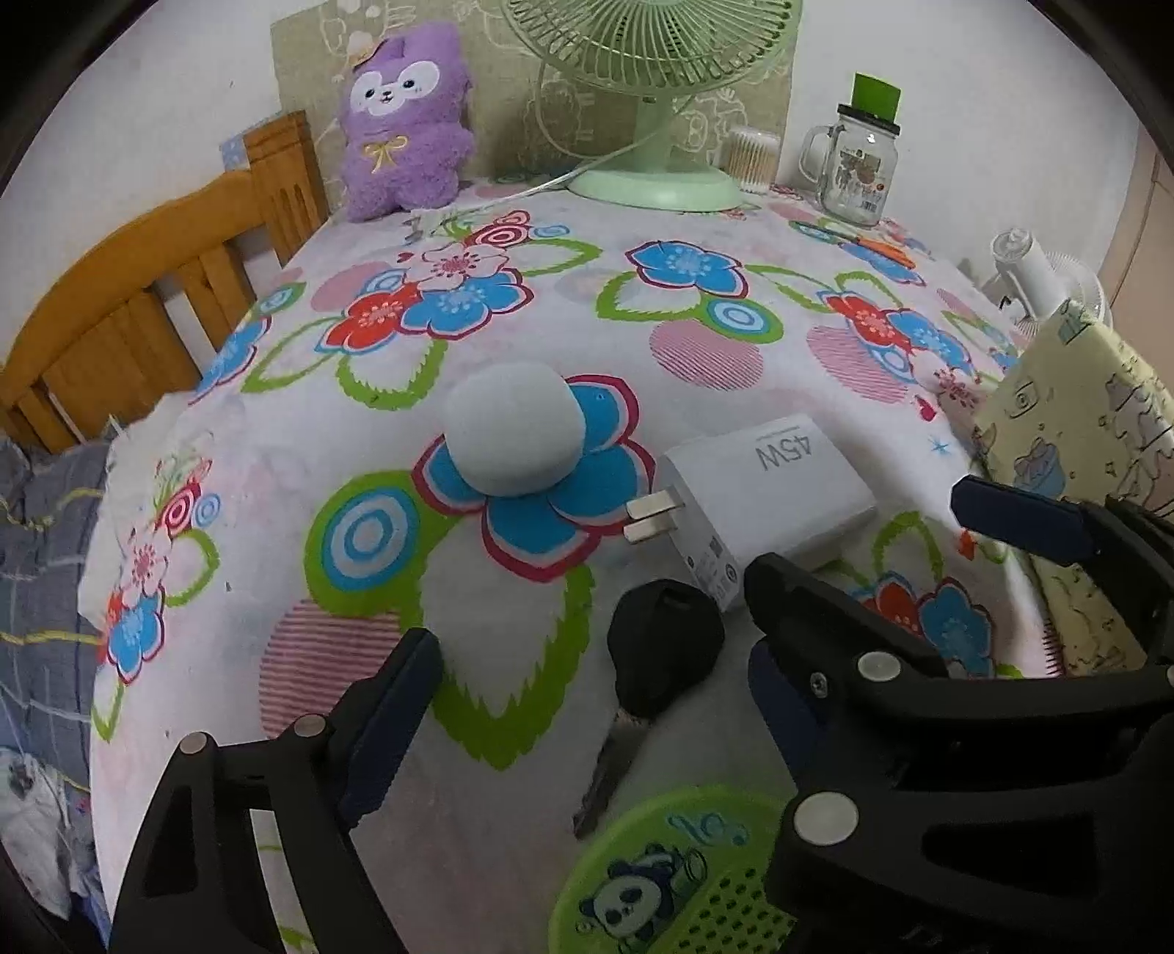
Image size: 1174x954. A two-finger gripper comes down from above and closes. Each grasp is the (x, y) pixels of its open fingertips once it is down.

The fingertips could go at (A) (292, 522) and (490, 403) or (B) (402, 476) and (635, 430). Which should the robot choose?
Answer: B

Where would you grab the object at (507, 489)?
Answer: [[421, 462], [607, 417]]

